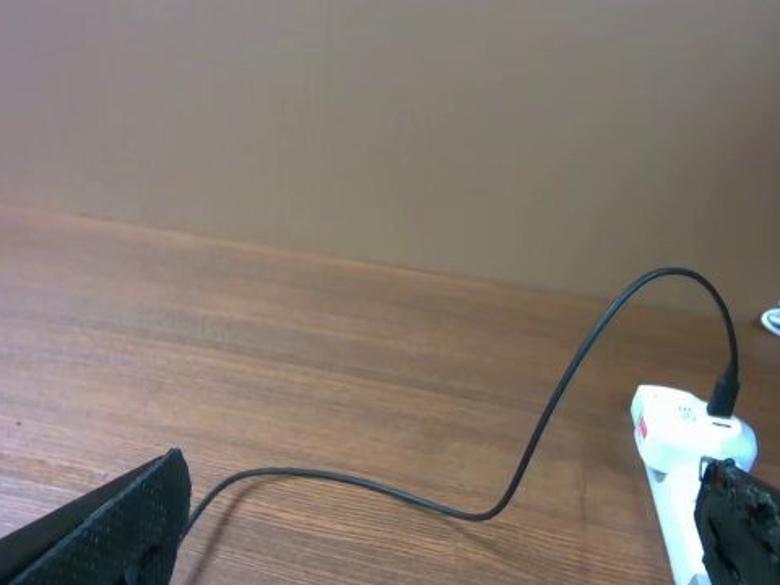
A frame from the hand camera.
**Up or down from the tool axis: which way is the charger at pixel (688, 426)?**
Down

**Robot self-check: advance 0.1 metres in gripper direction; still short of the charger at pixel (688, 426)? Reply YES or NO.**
YES

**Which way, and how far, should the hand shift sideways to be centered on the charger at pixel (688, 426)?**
Right 0.150 metres

